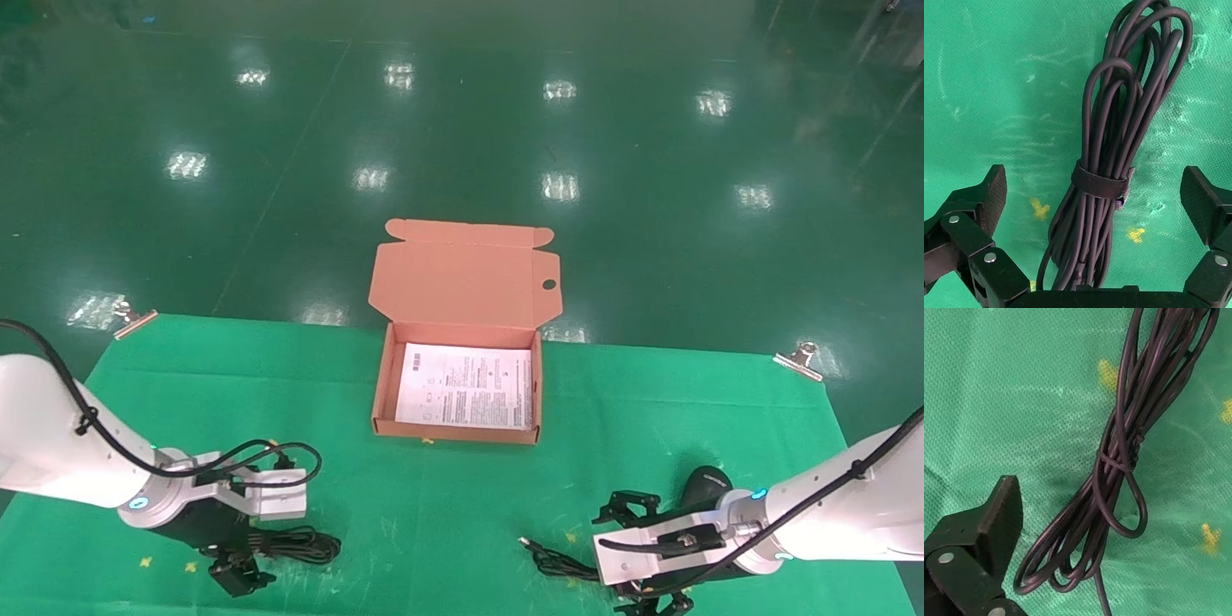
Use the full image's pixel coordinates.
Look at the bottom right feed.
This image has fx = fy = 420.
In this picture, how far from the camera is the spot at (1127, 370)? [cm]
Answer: Maybe 15.4 centimeters.
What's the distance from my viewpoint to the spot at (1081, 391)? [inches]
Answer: 6.6 inches from the camera.
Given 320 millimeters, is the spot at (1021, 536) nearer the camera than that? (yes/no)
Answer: Yes
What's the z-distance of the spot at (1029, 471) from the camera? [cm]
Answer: The spot at (1029, 471) sits about 16.9 centimeters away.
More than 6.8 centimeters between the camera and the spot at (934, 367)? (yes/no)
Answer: Yes
